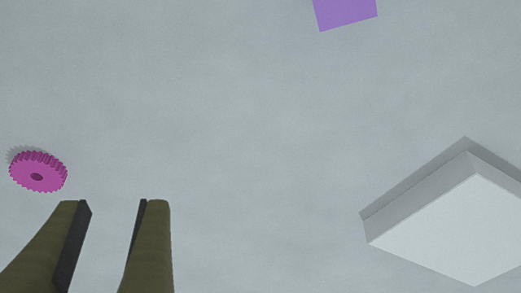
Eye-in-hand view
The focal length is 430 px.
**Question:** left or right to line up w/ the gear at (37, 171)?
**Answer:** left

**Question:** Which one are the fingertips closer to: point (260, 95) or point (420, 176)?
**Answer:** point (260, 95)

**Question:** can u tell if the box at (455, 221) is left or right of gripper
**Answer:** right

